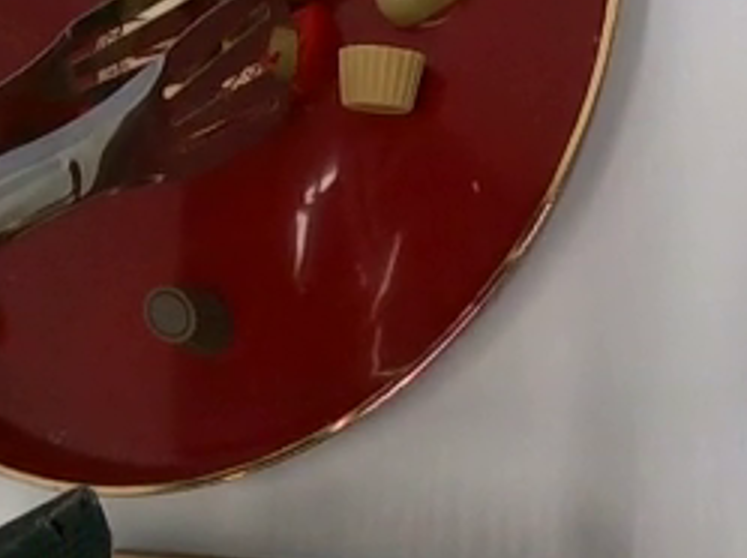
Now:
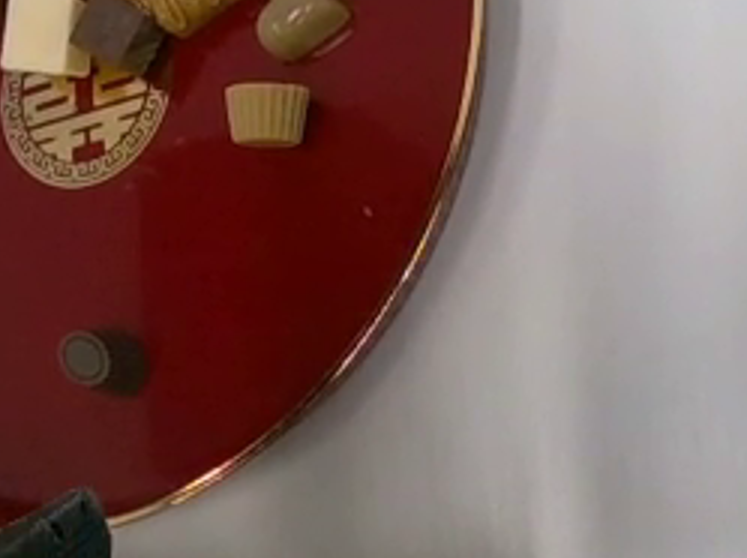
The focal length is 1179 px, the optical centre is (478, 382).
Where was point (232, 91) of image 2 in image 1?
[345, 53]
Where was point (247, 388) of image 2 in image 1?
[336, 358]
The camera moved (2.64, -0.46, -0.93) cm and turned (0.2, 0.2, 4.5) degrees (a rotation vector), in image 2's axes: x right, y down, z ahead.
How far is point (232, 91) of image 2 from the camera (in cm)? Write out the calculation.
Same point in image 1: (345, 53)
Lens distortion: small
With the camera's turn undone = (345, 53) rotated by (-0.2, -0.2, -4.5) degrees = (316, 69)
Shift in x = 316 - 232 = 84 px
Pixels from centre = 316 - 478 = -162 px
Depth = (focal length * move right - pixels from centre * move ahead) / shift = (1179 * 2.64 - (-162) * (-0.93)) / 84 = (3112.56 - 150.66) / 84 = 2961.9 / 84 = 35.3 cm
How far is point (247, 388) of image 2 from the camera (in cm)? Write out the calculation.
Same point in image 1: (336, 358)
Lens distortion: small
With the camera's turn undone = (336, 358) rotated by (-0.2, -0.2, -4.5) degrees = (331, 373)
Shift in x = 331 - 247 = 84 px
Pixels from centre = 331 - 478 = -147 px
Depth = (focal length * move right - pixels from centre * move ahead) / shift = (1179 * 2.64 - (-147) * (-0.93)) / 84 = (3112.56 - 136.71) / 84 = 2975.85 / 84 = 35.4 cm
